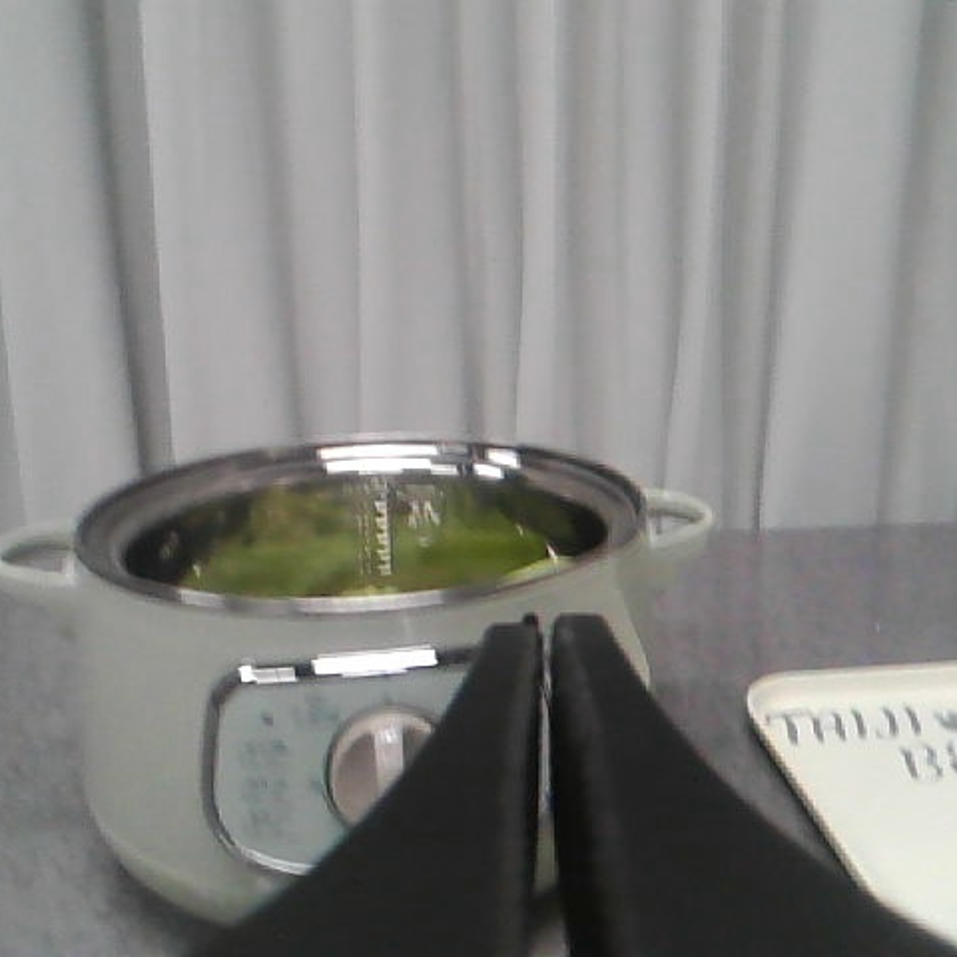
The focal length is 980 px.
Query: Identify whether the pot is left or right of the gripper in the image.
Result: Left.
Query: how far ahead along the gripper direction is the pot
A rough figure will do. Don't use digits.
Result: Sixteen centimetres.
